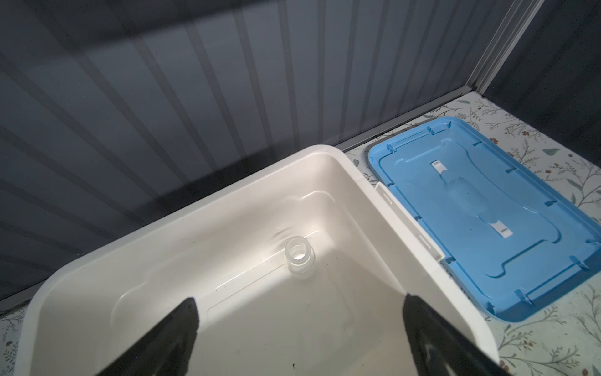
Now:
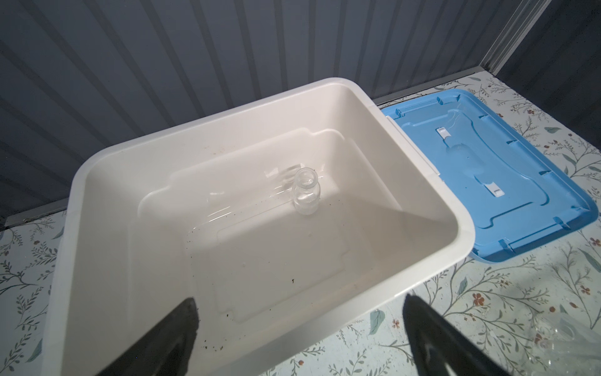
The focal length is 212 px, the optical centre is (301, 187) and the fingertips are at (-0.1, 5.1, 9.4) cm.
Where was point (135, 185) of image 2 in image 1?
[104, 292]
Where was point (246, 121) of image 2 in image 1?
[225, 205]
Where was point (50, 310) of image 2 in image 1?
out of view
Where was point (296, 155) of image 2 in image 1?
[286, 217]
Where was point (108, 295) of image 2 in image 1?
out of view
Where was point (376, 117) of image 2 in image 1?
[364, 191]
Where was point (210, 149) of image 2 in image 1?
[187, 240]
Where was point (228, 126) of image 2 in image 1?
[205, 215]
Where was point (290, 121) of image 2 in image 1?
[274, 194]
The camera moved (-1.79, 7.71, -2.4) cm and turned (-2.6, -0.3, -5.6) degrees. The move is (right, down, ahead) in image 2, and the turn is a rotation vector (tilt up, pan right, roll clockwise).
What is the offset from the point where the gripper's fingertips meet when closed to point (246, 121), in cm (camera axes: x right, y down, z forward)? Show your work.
Same point in image 1: (225, 205)
Lens distortion: small, but non-square pixels can throw off triangulation
Estimated depth ≈ 26.1 cm
Right of the camera ≈ -6.7 cm
Down from the camera ≈ -7.6 cm
From the fingertips = (right, down, depth) − fingertips = (-6.7, -7.6, 26.1) − (-0.1, 5.1, 9.4) = (-6.6, -12.7, 16.7) cm
Between the fingers? no
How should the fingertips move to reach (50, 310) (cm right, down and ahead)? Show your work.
Same point in image 1: out of view, so can't triangulate
Estimated depth ≈ 15.2 cm
Right of the camera ≈ -18.1 cm
Down from the camera ≈ 8.3 cm
From the fingertips = (right, down, depth) − fingertips = (-18.1, 8.3, 15.2) − (-0.1, 5.1, 9.4) = (-18.0, 3.2, 5.8) cm
Between the fingers? no
